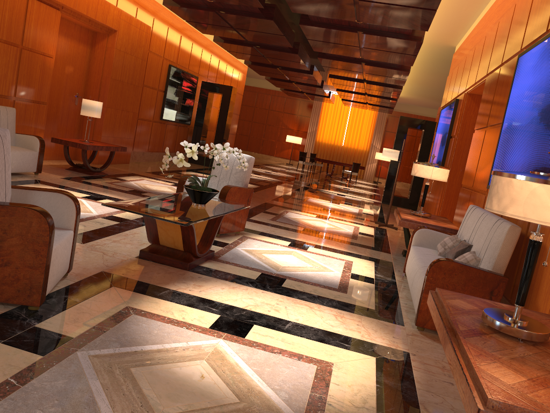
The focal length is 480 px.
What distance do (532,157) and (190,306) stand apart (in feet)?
9.82

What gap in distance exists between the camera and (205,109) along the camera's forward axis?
14358 millimetres

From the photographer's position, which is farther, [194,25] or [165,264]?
[194,25]

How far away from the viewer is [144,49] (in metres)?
10.7

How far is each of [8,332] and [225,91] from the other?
12.3 meters

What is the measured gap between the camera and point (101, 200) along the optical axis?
6.26 meters

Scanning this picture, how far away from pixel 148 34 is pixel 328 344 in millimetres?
9444

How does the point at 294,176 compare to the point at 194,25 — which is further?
the point at 294,176

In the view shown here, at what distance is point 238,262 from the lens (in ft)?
15.0

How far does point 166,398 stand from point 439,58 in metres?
12.6

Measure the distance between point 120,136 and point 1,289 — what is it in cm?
823

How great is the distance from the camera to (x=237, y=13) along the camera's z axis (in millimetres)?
8674

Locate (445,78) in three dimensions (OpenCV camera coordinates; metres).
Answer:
(5.58, -3.55, 15.58)

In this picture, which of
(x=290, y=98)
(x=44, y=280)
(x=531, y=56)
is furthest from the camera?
(x=290, y=98)

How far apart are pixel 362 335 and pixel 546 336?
1510 millimetres

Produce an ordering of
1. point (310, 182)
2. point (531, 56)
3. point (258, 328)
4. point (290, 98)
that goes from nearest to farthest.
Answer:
point (258, 328) < point (531, 56) < point (310, 182) < point (290, 98)

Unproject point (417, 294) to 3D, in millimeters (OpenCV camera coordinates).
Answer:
(1144, 857, 3819)

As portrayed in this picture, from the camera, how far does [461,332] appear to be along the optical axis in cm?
192

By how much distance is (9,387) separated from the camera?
6.54 feet

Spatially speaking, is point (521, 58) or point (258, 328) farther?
point (521, 58)

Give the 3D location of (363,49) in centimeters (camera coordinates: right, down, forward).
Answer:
(176, -273, 942)

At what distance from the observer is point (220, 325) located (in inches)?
120

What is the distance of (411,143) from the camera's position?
2431 cm
